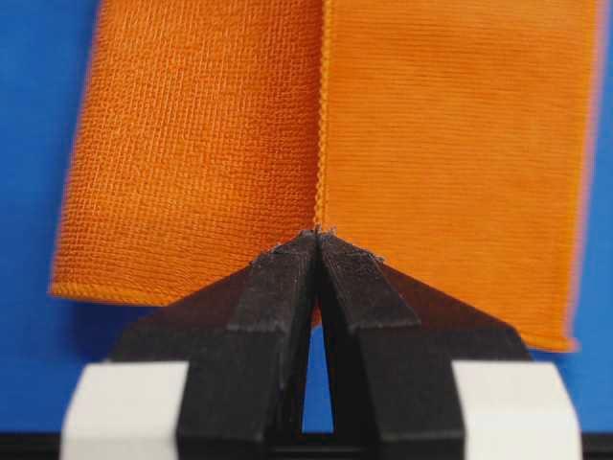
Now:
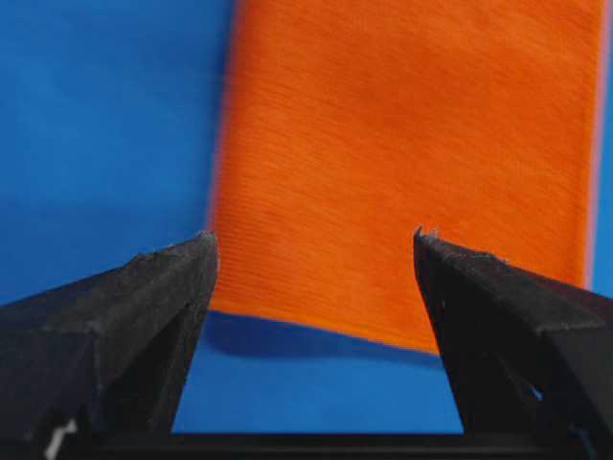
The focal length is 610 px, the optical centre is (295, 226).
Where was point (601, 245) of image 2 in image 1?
[598, 228]
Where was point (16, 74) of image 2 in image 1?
out of view
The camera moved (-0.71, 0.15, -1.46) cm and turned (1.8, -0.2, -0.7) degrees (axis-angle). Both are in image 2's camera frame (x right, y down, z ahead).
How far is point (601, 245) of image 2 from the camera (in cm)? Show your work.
Same point in image 1: (598, 228)
Lens distortion: small
With the camera's turn undone = (598, 228) rotated by (-1.8, 0.2, 0.7) degrees = (601, 251)
Disparity in y = 251 - 245 = 6 px, too small to triangulate
Depth by eye ≈ 23.3 cm
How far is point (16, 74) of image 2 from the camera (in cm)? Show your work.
Same point in image 1: out of view, so can't triangulate
Depth by eye ≈ 23.6 cm
